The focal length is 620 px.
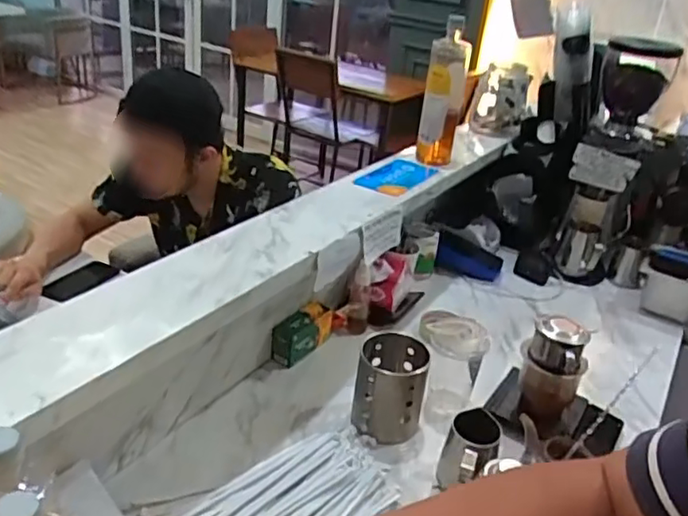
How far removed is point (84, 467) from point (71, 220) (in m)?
0.870

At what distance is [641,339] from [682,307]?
130 millimetres

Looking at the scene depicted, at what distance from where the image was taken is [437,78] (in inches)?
43.70

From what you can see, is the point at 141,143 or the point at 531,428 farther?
the point at 141,143

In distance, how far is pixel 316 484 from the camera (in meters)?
0.752

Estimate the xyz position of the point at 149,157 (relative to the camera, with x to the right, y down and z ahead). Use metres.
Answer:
(-0.373, -0.194, 1.181)

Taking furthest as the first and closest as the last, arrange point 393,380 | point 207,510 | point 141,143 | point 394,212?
point 141,143 → point 394,212 → point 393,380 → point 207,510

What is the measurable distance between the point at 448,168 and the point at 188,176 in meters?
0.521

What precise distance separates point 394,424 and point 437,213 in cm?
59.3

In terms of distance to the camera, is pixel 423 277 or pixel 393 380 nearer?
pixel 393 380

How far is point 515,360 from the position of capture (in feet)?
3.565

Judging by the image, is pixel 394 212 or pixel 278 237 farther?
pixel 394 212

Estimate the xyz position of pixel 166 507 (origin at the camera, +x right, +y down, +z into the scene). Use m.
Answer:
(-0.211, 0.297, 0.732)

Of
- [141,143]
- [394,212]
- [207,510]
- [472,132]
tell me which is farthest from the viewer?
[472,132]

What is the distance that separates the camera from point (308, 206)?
92.8 cm

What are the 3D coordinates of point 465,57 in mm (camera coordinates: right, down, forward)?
(215, -354, 1087)

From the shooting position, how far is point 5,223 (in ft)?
5.589

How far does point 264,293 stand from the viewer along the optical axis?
2.513 feet

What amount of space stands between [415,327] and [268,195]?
41.4 cm

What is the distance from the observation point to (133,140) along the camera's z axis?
3.782 feet

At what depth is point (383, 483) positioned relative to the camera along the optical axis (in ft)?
2.599

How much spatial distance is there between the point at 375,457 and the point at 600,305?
68.9cm

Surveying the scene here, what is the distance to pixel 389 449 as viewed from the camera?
853 mm
